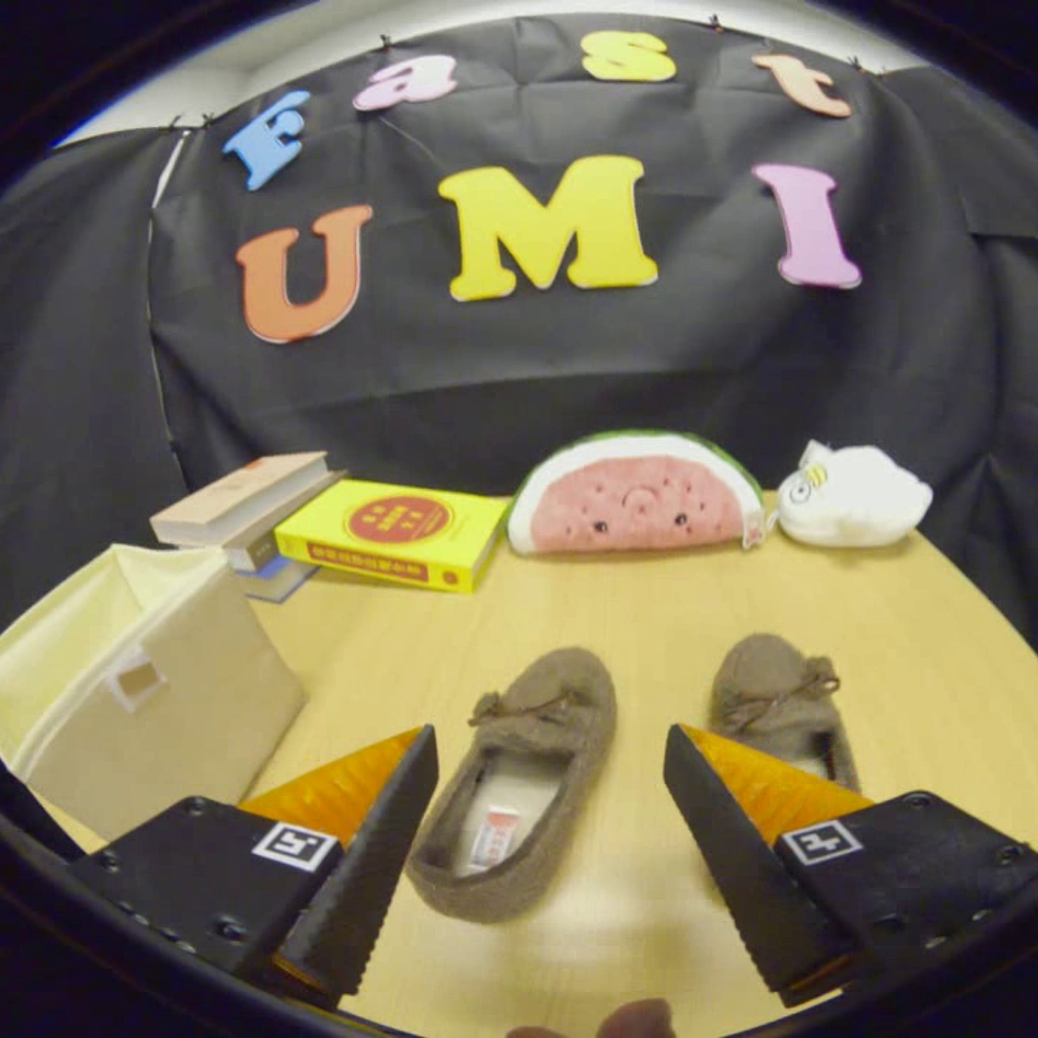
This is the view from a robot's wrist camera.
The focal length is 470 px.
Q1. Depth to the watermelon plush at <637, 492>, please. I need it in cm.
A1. 50 cm, roughly.

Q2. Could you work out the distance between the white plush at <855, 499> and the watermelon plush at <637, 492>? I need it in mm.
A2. I get 258 mm.

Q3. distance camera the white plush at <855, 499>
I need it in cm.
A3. About 46 cm.

